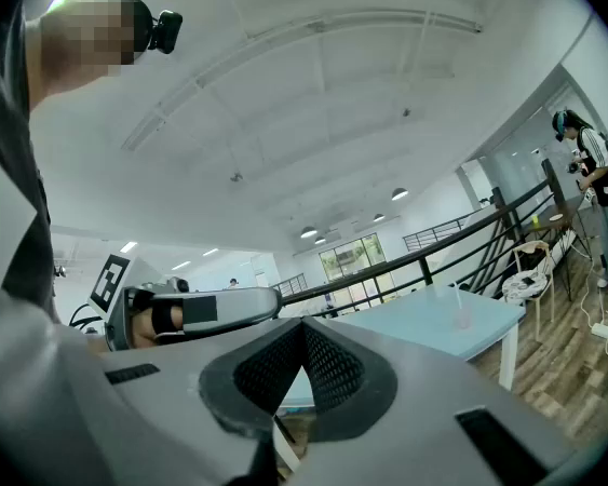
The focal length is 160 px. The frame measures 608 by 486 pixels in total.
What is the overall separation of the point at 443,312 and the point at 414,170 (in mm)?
5746

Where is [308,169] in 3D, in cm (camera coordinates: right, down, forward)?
(11.9, -195.4, 404.3)

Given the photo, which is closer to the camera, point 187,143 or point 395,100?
point 187,143

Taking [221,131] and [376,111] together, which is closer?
[221,131]

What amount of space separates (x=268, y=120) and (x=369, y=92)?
1951 mm

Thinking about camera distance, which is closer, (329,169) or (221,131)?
(221,131)

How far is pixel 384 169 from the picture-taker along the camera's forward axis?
4946 millimetres

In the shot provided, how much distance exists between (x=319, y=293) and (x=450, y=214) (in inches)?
203.21

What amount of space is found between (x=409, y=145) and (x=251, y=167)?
4653 millimetres

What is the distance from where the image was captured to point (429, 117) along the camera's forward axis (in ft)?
9.462

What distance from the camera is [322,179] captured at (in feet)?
15.308

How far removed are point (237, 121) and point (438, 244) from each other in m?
3.158

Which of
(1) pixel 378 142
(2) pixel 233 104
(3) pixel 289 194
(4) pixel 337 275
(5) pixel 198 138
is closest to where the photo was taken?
(2) pixel 233 104

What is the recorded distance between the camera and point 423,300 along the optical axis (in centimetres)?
92.0

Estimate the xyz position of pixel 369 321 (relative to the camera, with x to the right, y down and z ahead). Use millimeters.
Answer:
(441, 526, 992)

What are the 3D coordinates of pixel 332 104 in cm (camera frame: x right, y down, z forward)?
(52.1, -249.1, 235.0)

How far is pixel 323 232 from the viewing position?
745.3 cm

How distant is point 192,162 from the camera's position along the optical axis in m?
2.475

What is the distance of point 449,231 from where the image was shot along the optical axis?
168.34 inches

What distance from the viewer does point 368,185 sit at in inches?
222.39

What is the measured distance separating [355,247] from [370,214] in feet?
5.630

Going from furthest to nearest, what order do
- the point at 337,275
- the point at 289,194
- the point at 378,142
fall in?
the point at 337,275 → the point at 289,194 → the point at 378,142

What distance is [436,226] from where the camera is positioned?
4771 millimetres
